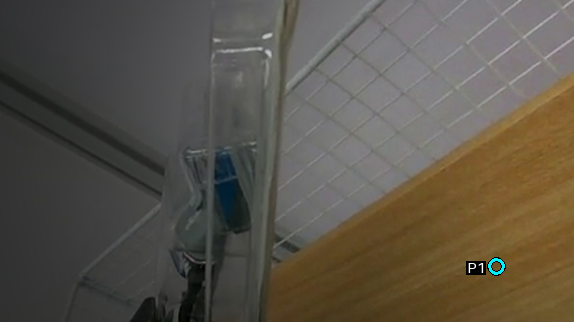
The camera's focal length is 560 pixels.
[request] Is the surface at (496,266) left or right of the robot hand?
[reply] The answer is right.
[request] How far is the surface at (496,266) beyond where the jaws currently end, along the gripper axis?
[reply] 0.03 m more.
